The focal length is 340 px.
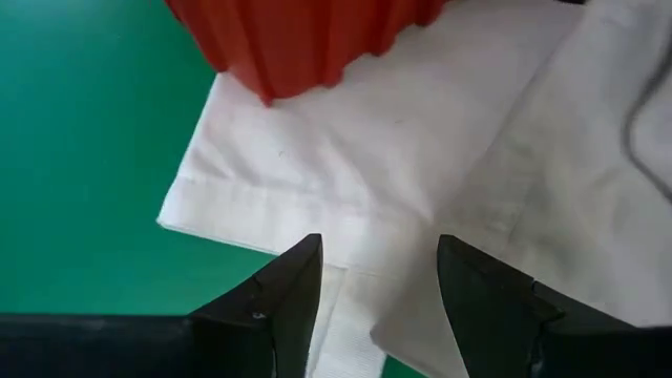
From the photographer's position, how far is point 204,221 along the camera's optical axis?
145mm

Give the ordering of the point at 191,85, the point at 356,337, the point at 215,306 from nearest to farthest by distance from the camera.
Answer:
the point at 215,306
the point at 356,337
the point at 191,85

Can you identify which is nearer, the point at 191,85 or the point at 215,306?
the point at 215,306

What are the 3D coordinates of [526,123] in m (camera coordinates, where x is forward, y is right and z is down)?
(0.158, 0.088, -0.032)

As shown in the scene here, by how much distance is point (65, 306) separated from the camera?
0.440 ft

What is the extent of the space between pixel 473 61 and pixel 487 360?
146mm

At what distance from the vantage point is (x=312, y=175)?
15.1 cm

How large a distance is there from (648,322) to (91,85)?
0.855 feet

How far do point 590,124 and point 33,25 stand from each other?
0.939 ft

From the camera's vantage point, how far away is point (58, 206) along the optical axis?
14.9cm

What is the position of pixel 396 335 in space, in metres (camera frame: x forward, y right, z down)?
(0.127, 0.022, 0.054)

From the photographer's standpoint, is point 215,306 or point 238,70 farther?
point 238,70

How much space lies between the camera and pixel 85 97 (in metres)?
0.17

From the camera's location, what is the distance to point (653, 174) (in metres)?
0.14

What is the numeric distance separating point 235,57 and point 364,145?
67 mm

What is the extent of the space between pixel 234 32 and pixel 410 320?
0.12 metres

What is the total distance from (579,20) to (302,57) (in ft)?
0.51

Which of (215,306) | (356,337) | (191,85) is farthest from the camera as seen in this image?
(191,85)

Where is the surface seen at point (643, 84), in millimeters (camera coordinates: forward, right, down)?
(168, 152, -54)

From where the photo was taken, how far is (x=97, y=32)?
0.18 meters

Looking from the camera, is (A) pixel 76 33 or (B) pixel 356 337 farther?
(A) pixel 76 33

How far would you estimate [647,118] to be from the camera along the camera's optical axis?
160 millimetres

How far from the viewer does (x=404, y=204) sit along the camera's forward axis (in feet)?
0.47
